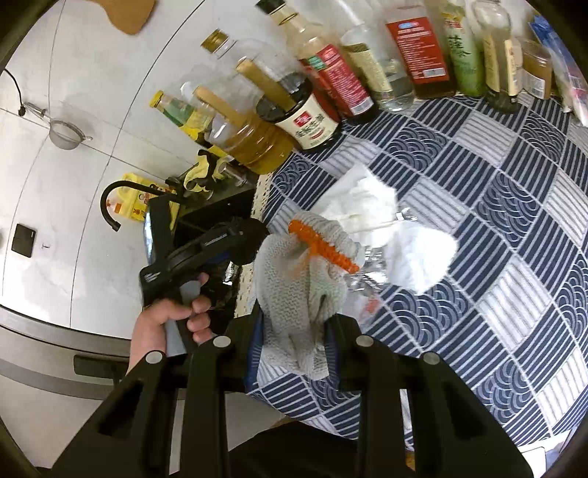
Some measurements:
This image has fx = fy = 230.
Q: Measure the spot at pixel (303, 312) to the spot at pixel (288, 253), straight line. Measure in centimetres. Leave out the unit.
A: 3.1
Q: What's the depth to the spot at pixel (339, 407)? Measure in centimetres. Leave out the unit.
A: 21.9
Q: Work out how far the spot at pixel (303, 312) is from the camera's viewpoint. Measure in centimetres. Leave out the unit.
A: 9.9
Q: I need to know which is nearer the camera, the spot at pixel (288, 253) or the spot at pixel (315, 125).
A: spot at pixel (288, 253)
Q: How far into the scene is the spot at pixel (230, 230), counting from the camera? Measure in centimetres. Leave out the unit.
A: 24.7
